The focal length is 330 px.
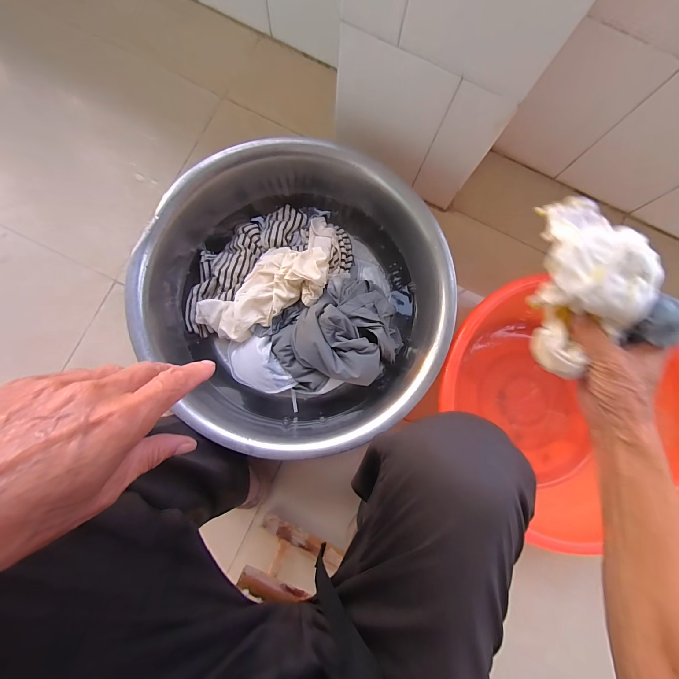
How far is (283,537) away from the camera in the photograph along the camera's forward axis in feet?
2.165

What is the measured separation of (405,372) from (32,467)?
0.542 meters

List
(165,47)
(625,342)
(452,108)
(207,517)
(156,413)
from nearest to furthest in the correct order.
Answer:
(156,413)
(625,342)
(207,517)
(452,108)
(165,47)

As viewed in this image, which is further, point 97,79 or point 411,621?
point 97,79

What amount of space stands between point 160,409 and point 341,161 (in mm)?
571

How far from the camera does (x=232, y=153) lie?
0.596m

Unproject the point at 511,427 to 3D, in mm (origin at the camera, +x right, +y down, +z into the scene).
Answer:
(390, 199, 745)

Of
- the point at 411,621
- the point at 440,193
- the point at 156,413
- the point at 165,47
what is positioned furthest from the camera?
the point at 165,47

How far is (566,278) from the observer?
315 millimetres

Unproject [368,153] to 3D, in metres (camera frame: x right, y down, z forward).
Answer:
(0.063, -0.409, 0.720)

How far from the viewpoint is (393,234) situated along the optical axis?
2.260ft

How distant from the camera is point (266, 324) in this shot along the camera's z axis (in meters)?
0.650

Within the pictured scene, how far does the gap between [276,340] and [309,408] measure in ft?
0.525

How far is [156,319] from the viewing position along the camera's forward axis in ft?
1.970

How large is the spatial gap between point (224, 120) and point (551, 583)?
137.1 cm

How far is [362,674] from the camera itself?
281 millimetres

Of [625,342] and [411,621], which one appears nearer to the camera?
[411,621]

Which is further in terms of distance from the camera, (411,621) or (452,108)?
(452,108)

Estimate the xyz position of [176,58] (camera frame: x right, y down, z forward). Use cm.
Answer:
(-39.5, -68.1, 79.6)

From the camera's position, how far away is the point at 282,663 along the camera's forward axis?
322 millimetres

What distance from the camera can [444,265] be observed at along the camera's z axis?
0.604 meters

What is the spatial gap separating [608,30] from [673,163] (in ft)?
1.055

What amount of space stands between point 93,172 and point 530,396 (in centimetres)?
113.0
